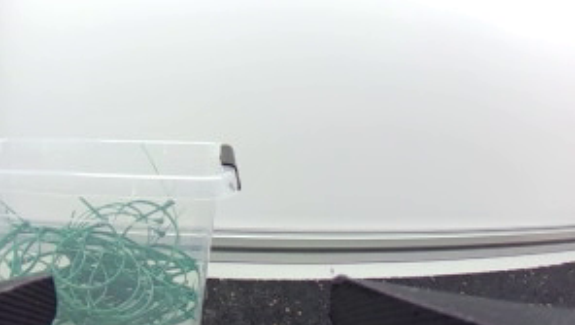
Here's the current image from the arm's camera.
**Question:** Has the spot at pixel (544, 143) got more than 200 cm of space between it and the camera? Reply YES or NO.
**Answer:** NO.

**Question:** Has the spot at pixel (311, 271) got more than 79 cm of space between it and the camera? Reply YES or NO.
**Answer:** NO.

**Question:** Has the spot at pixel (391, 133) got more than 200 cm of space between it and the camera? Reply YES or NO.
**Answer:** NO.

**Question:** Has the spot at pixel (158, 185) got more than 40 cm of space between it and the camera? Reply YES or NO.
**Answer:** NO.

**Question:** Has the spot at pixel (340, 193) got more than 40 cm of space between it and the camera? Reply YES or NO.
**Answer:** YES.

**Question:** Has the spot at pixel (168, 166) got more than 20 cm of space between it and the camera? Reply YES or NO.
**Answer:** YES.

